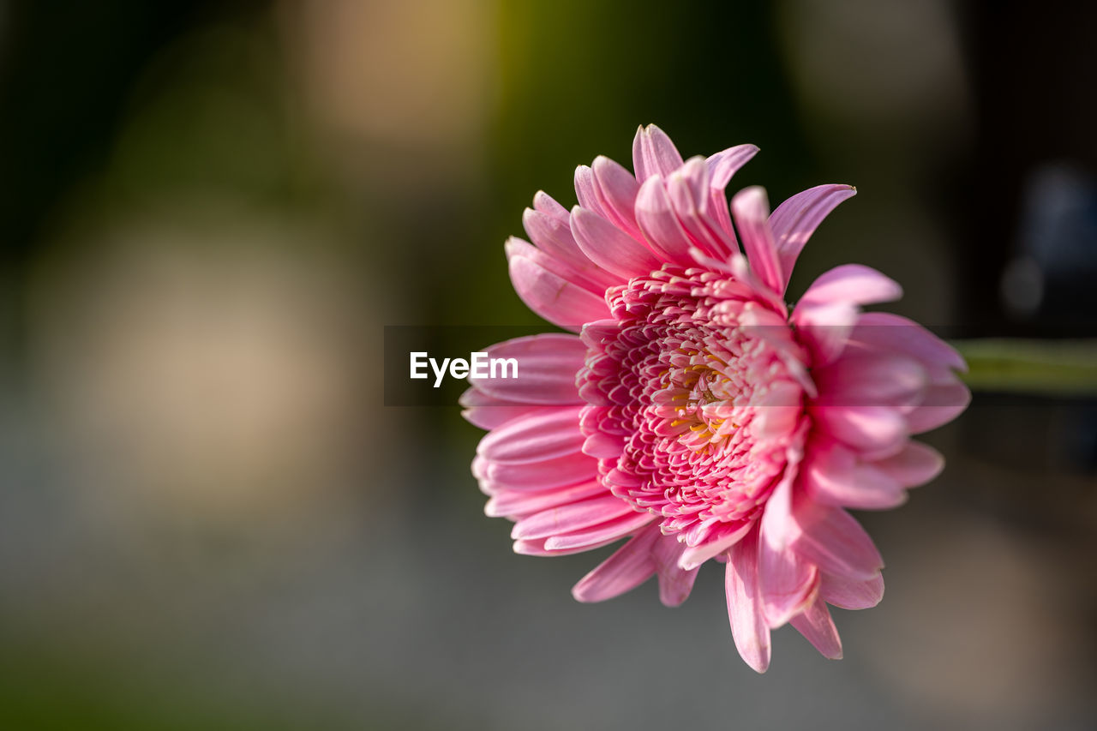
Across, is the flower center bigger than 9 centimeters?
no
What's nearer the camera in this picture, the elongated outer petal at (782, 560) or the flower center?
the elongated outer petal
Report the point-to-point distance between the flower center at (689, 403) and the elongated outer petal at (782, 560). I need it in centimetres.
4.3 centimeters
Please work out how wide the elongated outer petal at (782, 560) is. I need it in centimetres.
0.8 centimeters
